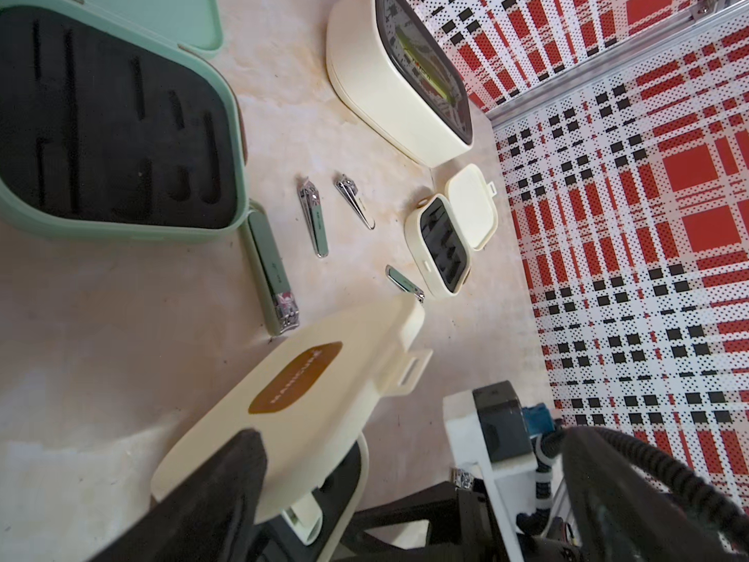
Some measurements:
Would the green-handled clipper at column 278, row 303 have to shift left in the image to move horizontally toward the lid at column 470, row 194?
no
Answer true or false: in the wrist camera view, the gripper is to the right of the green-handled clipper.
true
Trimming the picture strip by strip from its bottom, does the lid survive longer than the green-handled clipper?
yes
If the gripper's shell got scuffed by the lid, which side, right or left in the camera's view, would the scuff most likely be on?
right
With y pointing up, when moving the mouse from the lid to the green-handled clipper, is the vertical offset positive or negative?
negative
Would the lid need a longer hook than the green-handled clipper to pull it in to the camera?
yes
